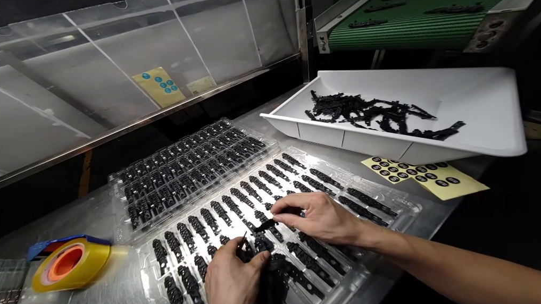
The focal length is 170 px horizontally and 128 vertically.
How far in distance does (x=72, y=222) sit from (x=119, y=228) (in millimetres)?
268

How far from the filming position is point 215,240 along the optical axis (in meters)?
0.34

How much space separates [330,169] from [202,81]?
0.53 metres

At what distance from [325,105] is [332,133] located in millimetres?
226

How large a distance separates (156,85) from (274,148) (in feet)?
1.40

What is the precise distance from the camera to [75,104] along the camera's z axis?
37.8cm

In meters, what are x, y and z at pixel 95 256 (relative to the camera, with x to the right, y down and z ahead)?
(-0.370, 0.293, 0.335)

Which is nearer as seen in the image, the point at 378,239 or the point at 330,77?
the point at 378,239

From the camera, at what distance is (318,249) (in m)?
0.30

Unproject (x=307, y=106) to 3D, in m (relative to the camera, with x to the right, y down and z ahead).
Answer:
(0.131, -0.221, 0.609)

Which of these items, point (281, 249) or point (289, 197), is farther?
point (281, 249)

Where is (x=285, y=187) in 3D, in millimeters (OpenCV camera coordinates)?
(35, 110, 408)

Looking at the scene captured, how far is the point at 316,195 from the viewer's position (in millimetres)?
244

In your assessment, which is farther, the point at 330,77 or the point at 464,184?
the point at 330,77

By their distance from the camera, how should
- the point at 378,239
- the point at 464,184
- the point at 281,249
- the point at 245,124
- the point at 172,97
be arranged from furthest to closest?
the point at 245,124, the point at 172,97, the point at 464,184, the point at 281,249, the point at 378,239

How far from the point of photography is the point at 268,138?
506 mm

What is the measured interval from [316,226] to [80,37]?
664 millimetres

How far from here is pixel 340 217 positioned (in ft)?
0.76

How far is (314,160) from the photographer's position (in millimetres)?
449

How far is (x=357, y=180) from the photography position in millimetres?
388

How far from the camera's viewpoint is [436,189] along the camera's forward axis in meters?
0.36

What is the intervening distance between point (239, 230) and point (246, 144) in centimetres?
29.0

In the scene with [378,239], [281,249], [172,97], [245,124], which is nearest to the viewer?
[378,239]
